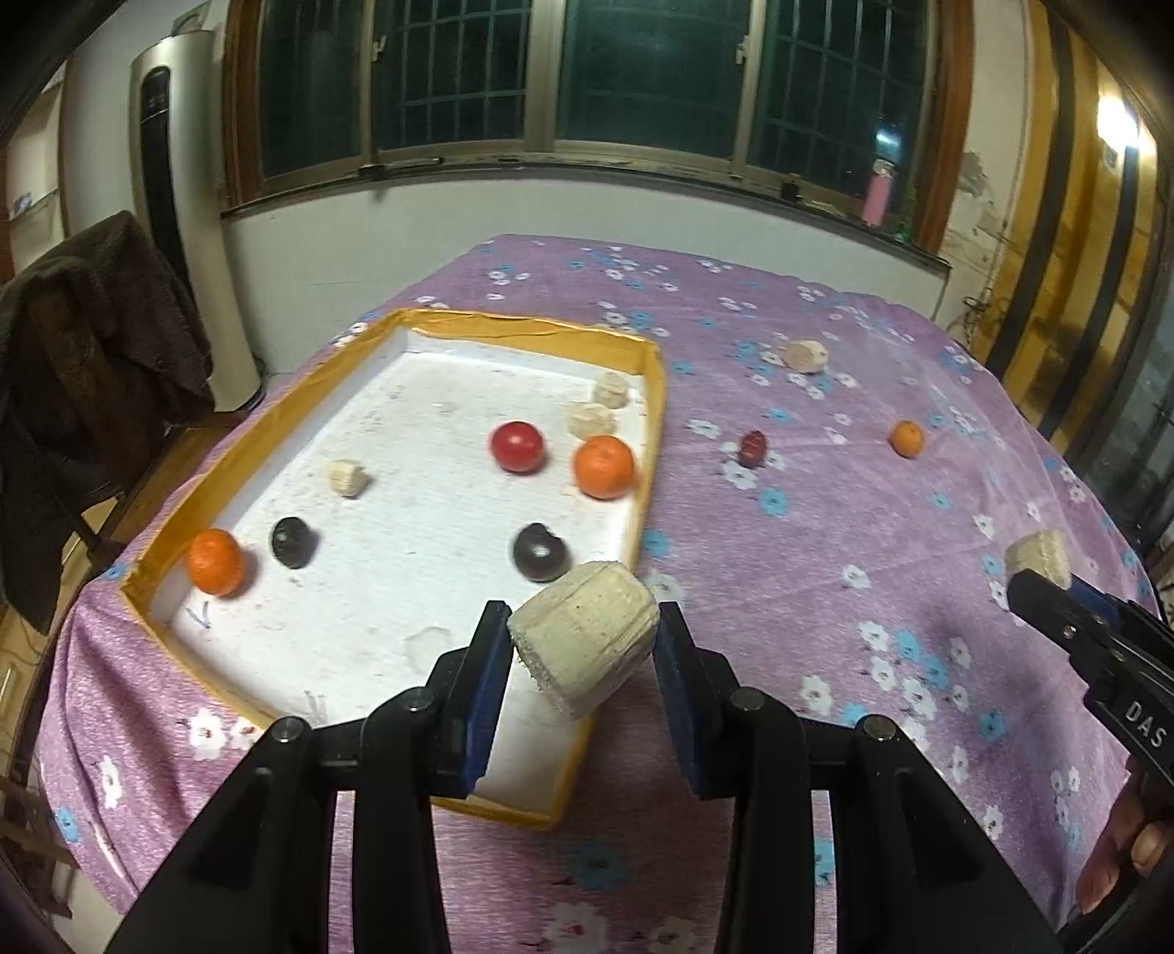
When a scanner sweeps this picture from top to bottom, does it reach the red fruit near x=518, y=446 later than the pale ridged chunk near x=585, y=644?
No
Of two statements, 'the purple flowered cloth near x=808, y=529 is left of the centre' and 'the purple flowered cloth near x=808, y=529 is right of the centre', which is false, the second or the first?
The first
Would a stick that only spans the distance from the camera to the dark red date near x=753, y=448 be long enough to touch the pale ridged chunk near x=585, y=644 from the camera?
Yes
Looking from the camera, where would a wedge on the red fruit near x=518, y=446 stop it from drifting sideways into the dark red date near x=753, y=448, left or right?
Right
